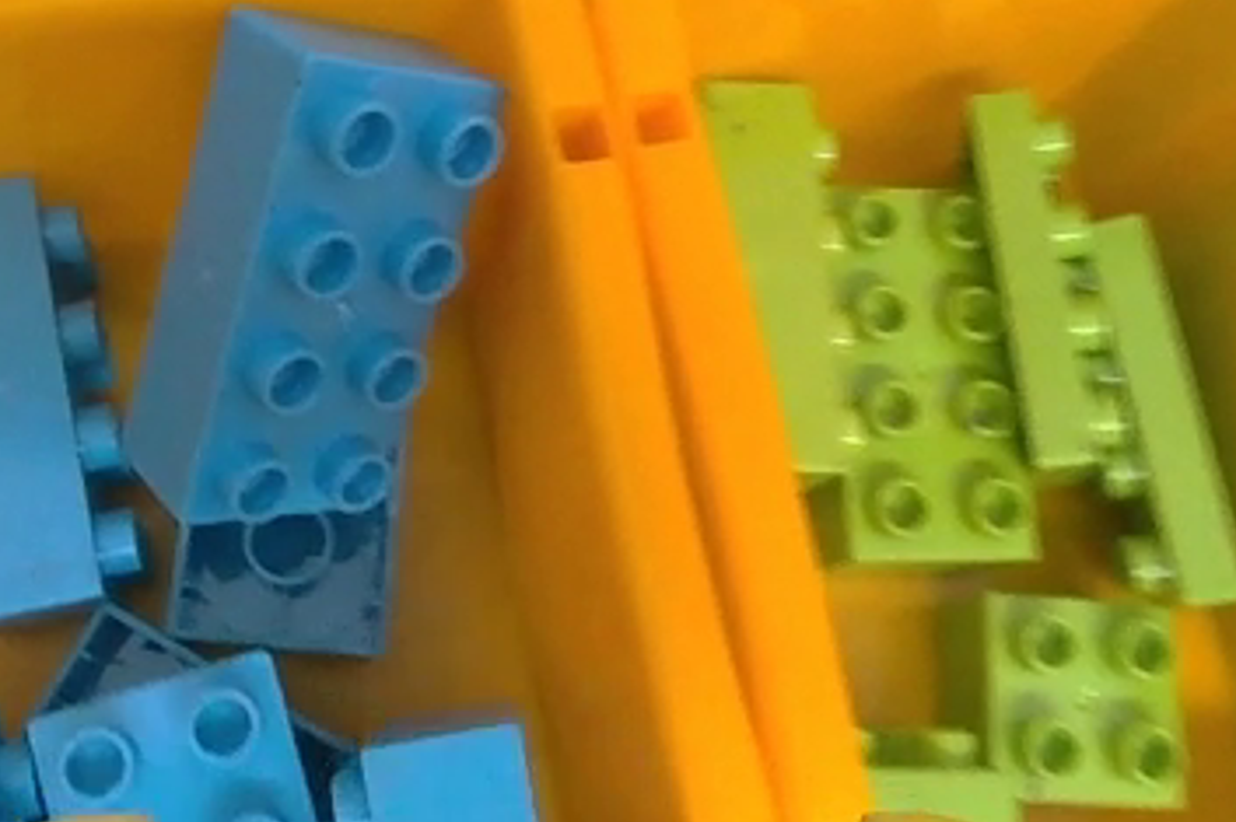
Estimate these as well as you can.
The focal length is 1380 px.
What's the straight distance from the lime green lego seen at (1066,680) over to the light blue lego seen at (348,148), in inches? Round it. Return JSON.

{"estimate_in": 6}

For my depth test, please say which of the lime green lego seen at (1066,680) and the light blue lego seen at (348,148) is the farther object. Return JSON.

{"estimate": "lime green lego"}

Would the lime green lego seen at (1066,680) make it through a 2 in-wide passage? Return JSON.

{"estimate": true}

